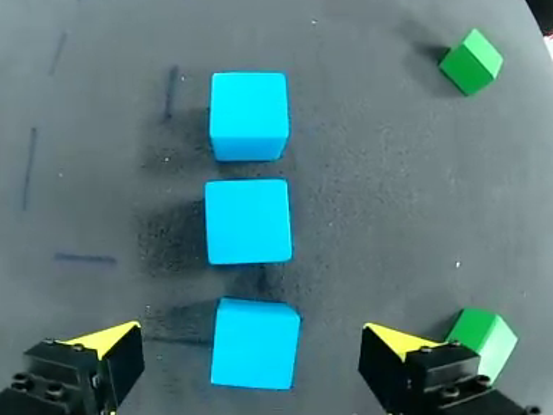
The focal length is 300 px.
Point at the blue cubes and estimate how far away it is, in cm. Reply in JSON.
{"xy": [250, 221], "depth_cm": 10.7}
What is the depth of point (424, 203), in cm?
14.1
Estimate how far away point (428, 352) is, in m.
0.07
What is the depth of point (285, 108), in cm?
11.3
